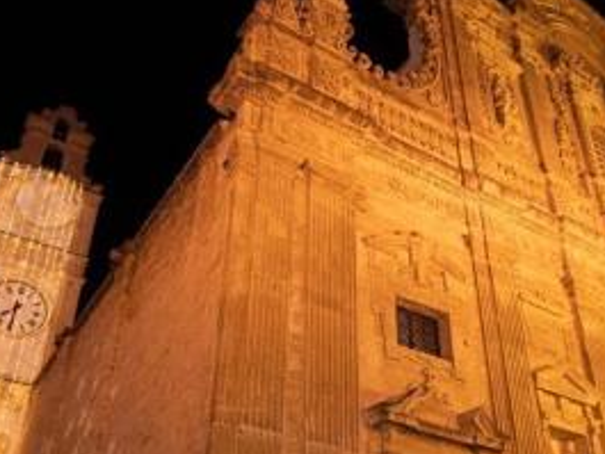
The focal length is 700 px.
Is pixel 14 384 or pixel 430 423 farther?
pixel 14 384

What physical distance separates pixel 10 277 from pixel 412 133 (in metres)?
18.0

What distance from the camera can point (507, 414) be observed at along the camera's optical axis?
37.6 feet

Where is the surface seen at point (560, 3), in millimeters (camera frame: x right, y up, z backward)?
(7985, 6851, -22197)

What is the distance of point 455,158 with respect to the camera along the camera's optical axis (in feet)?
48.7

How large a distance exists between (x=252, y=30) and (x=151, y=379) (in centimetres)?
663

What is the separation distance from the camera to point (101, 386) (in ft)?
50.9

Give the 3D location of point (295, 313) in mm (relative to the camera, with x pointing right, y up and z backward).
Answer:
(-98, -1310, -10333)

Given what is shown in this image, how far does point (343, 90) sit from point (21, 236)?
18081 mm

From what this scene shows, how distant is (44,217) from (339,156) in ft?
62.8

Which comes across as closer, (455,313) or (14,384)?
(455,313)

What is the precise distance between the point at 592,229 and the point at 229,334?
10230mm

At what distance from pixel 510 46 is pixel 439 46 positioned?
3.12 meters

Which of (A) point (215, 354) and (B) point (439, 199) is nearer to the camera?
(A) point (215, 354)

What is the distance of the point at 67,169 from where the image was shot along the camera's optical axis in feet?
104

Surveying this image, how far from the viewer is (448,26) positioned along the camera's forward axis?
59.9 feet

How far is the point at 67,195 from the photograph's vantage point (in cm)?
2977

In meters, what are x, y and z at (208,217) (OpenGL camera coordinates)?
(-1.62, 0.13, -12.16)

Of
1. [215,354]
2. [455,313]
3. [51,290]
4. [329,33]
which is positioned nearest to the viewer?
[215,354]

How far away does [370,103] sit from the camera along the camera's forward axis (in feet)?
47.3

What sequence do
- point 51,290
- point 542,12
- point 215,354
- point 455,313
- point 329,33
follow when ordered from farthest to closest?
point 51,290 > point 542,12 > point 329,33 > point 455,313 > point 215,354

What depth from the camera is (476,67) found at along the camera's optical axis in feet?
58.9

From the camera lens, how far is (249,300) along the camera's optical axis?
9.95 metres
